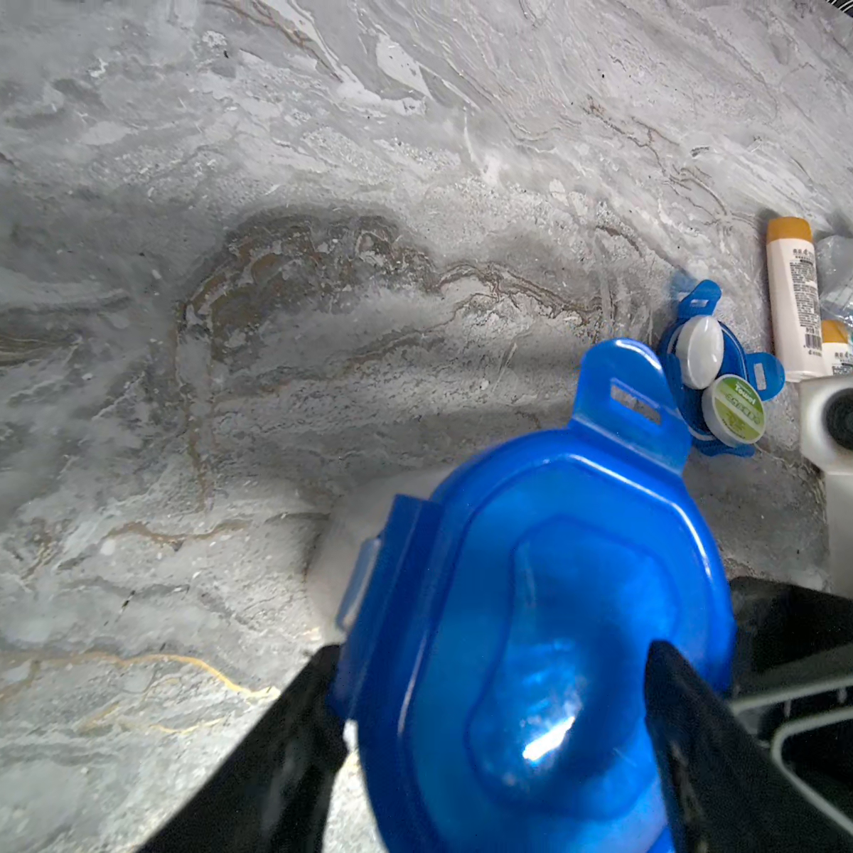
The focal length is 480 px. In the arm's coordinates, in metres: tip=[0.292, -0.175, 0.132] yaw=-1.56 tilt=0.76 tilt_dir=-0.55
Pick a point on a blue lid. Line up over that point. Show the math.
Blue lid: pixel (452, 632)
Going straight down, the gripper lands at: (497, 673)
Offset right in the image ≈ -0.014 m
Offset up in the image ≈ 0.012 m
Image right, in the arm's axes = (cos(yaw), sin(yaw)) = (cos(-1.56), sin(-1.56)) = (0.011, -1.000)
Image up, in the arm's axes = (-sin(yaw), cos(yaw)) = (1.000, 0.011)
Move = offset right * image right + offset up * image up = -0.014 * (0.011, -1.000) + 0.012 * (1.000, 0.011) = (0.012, 0.014) m
Target = tip + move = (0.292, -0.175) + (0.012, 0.014) = (0.304, -0.161) m
Length of the move = sqrt(0.012^2 + 0.014^2) = 0.018 m
Lined up before moving (within 0.02 m)? 0.018 < 0.02, so yes
